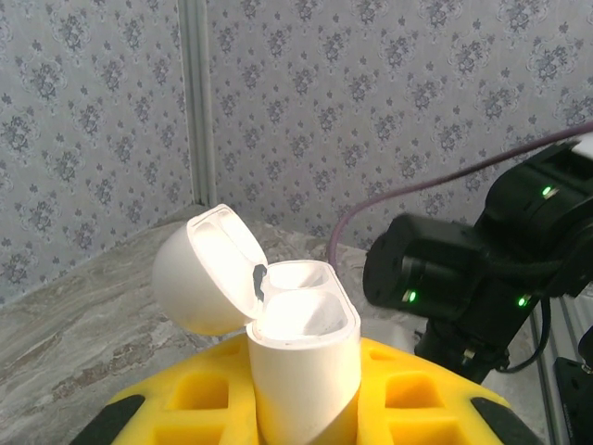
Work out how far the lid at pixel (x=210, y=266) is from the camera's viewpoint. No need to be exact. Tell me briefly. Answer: Depth: 6 centimeters.
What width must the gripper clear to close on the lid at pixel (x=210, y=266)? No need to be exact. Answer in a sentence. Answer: It's about 2 centimeters across.
